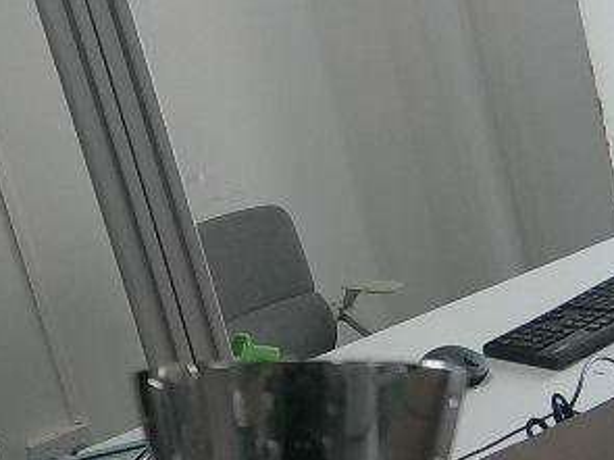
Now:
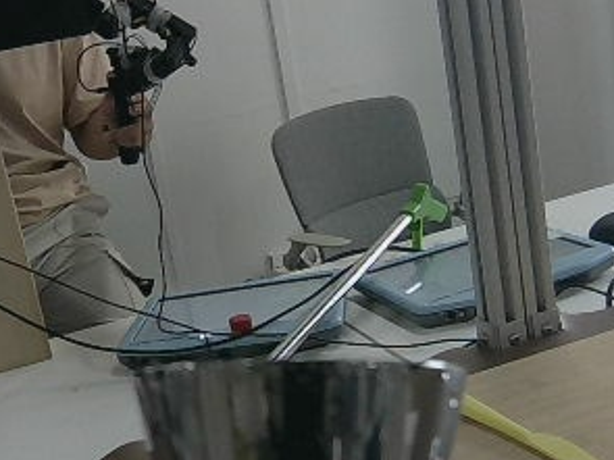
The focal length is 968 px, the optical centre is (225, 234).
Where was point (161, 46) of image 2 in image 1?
out of view
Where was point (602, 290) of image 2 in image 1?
hidden
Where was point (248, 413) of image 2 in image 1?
moved
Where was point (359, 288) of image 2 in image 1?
hidden
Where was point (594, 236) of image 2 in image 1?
hidden
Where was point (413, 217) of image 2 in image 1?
hidden
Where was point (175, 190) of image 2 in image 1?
[60, 315]
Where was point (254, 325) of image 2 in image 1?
out of view
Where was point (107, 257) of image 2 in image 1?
out of view
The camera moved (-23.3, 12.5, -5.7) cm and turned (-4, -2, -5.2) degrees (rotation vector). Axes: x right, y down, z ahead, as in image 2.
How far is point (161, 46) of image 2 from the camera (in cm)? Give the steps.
Match in image 1: out of view, so can't triangulate
Depth by eye ≈ 143.5 cm
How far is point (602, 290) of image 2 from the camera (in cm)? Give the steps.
Match in image 1: hidden, so can't triangulate
Depth by eye ≈ 120.8 cm
